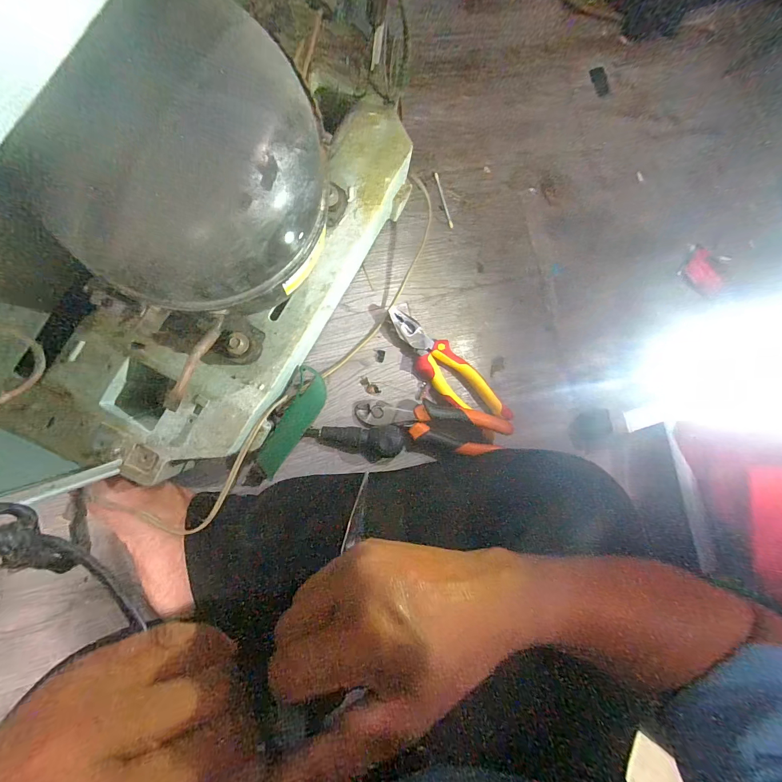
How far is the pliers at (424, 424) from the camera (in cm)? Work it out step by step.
Edge pixels: (354, 404), (512, 433)
Actual size across the line of sight ≈ 18.9 cm
Size in pixels = √((512 − 354)² + (433 − 404)²) = 161 px
Focal length ≈ 350 px
Depth = focal length × actual size / size in pixels = 350 × 18.9 / 161 = 41.1 cm
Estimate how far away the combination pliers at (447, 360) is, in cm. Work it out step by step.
Edge pixels: (389, 307), (509, 426)
Actual size across the line of sight ≈ 20.9 cm
Size in pixels = √((509 − 389)² + (426 − 307)²) = 169 px
Depth = focal length × actual size / size in pixels = 350 × 20.9 / 169 = 43.3 cm
